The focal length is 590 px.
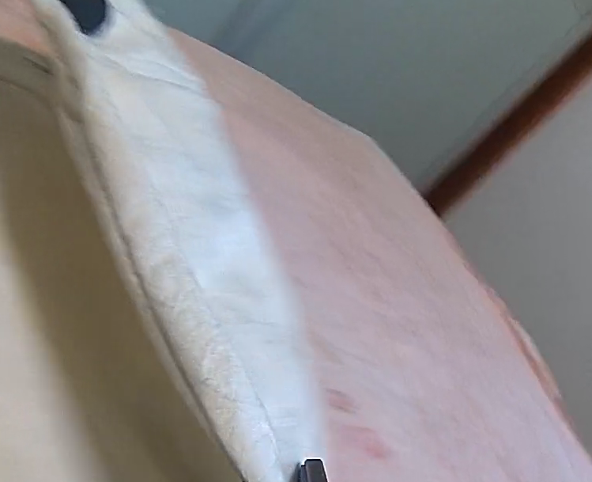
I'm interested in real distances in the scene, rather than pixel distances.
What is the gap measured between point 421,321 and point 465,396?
7.9cm

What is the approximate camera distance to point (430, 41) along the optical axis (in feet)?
4.05

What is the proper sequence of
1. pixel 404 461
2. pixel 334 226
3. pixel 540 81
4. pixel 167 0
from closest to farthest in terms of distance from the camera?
pixel 404 461, pixel 334 226, pixel 167 0, pixel 540 81

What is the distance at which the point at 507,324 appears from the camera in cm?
69.9

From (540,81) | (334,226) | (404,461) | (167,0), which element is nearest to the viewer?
(404,461)

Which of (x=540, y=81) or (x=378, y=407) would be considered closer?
(x=378, y=407)

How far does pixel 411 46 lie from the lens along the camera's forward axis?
1.22m

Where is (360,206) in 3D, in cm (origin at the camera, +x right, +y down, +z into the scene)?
(6.5, -3.6, 61.0)

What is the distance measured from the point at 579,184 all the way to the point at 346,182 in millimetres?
1038

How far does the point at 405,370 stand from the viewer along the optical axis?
1.473 feet

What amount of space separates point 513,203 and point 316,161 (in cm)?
107.5

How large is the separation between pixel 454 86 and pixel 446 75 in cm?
5.1

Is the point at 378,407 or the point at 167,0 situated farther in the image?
the point at 167,0

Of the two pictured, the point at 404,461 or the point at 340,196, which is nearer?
the point at 404,461

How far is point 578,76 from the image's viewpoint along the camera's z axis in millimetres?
1439

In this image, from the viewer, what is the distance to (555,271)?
1410mm

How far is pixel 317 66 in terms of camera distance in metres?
1.17

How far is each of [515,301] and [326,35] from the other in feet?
2.73

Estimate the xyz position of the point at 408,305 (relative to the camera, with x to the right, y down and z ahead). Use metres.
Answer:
(0.101, 0.056, 0.529)

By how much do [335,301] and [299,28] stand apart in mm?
765

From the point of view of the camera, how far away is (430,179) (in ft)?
5.37

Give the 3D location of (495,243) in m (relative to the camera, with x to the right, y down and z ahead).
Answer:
(0.538, -0.005, 1.544)

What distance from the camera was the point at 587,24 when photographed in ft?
4.49
